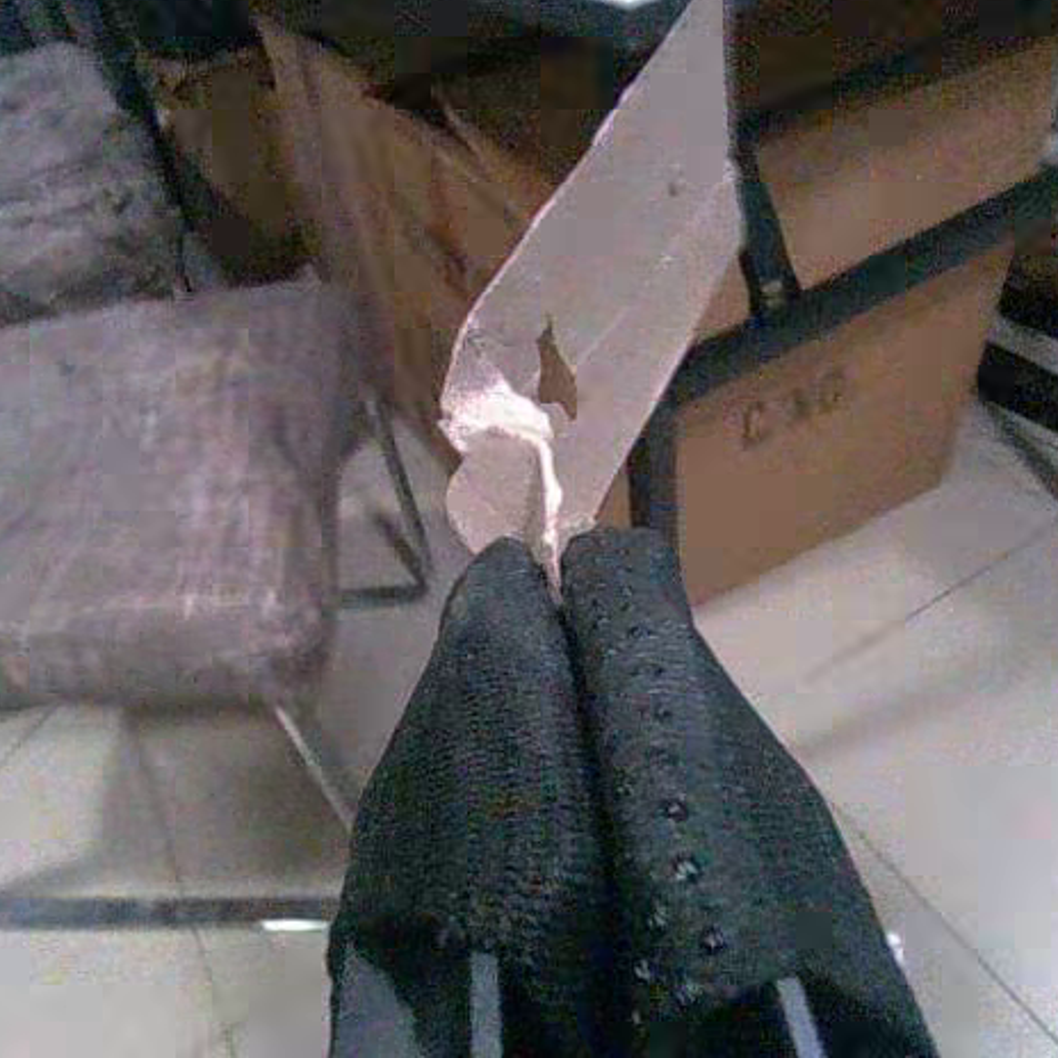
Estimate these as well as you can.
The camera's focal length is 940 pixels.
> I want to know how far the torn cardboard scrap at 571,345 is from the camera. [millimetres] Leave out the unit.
123
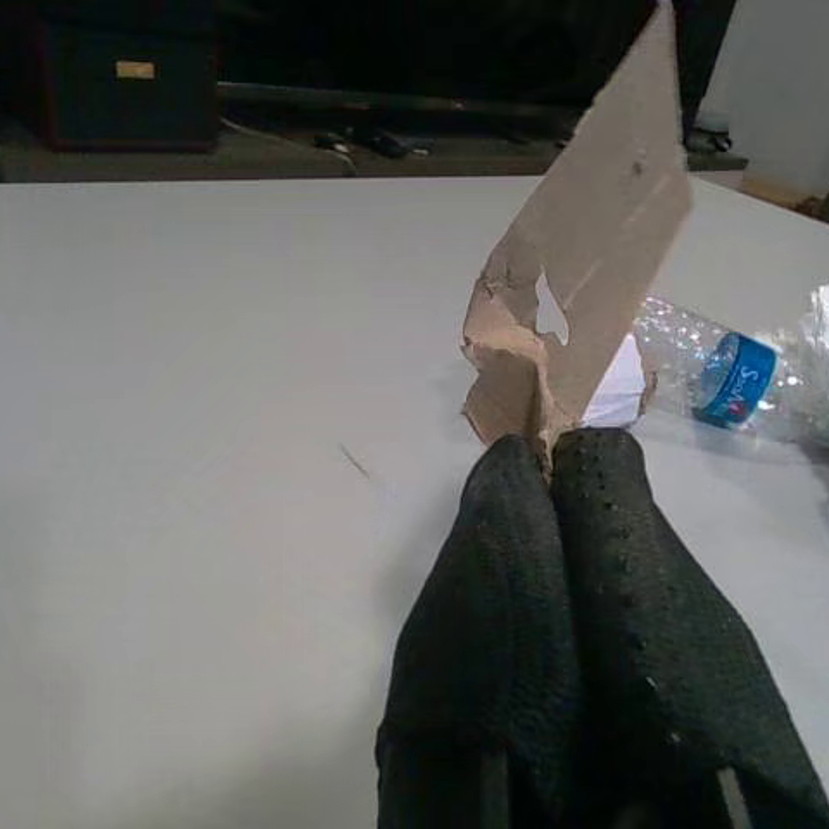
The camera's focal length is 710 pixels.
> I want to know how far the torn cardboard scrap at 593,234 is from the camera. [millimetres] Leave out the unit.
130
